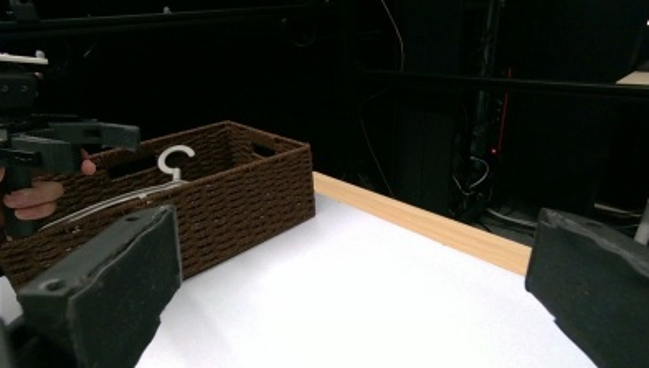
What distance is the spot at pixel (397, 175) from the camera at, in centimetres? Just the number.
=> 171.6
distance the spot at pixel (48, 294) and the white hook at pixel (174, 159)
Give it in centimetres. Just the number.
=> 66.2
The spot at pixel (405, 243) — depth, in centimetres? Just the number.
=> 49.4
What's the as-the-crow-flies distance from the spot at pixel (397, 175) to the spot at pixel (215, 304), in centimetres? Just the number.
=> 139.7
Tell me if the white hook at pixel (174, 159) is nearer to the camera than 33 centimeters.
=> no
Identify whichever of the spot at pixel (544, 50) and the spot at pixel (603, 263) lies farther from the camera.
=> spot at pixel (544, 50)
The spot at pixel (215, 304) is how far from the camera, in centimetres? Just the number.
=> 41.3
